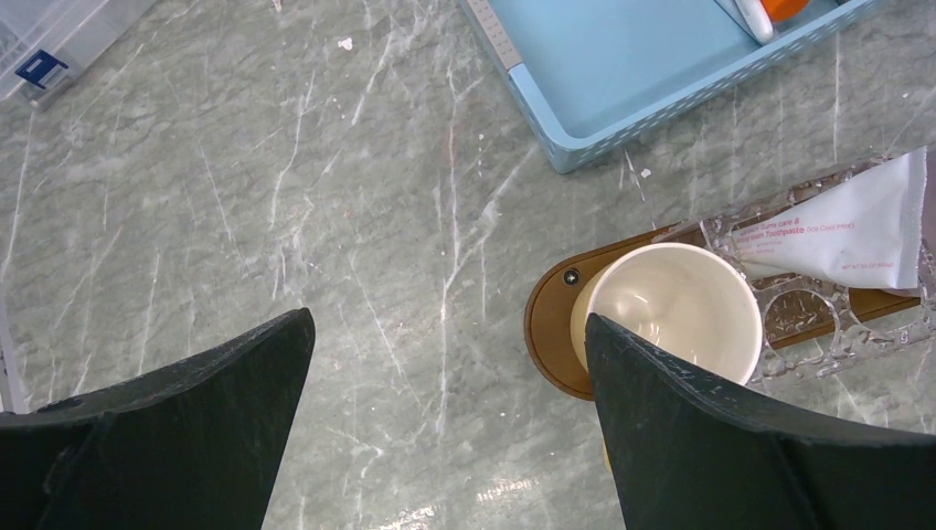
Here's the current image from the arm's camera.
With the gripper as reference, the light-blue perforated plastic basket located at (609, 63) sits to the right.
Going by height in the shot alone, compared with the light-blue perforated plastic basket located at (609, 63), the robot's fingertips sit lower.
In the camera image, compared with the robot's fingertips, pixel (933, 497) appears lower.
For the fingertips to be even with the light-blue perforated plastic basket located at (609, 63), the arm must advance 27.6 centimeters.
